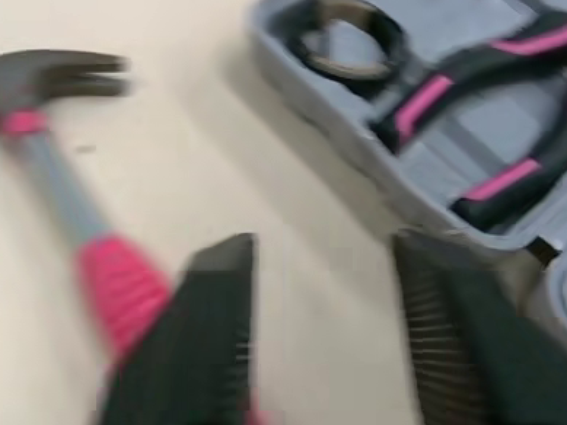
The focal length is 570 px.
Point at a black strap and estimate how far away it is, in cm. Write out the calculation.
Location: (314, 15)
Edges: (289, 9), (401, 68)
Apparent size = sqrt((401 - 289)^2 + (68 - 9)^2) = 127 px
Physical size: about 4.9 cm
Distance from the camera = focal length * physical size / apparent size = 570 * 4.9 / 127 = 22.0 cm
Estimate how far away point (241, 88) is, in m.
0.221
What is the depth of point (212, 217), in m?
0.189
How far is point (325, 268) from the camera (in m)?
0.181
